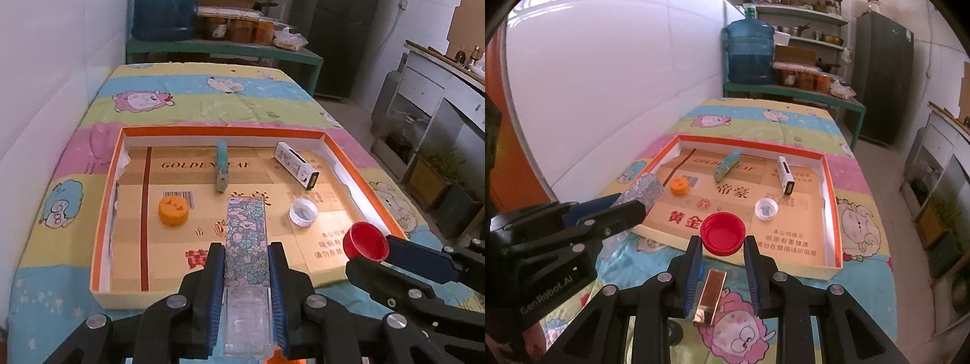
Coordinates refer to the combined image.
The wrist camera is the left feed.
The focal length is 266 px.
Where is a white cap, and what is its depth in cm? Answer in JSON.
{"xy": [303, 211], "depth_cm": 28.6}
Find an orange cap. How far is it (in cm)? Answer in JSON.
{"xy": [173, 209], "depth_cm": 24.2}
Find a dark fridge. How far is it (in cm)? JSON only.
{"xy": [341, 19], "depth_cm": 172.9}
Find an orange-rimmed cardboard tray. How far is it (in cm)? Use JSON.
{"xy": [108, 183], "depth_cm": 23.9}
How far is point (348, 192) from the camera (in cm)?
33.8
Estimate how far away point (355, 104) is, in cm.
229.0
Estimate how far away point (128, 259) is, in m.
0.21
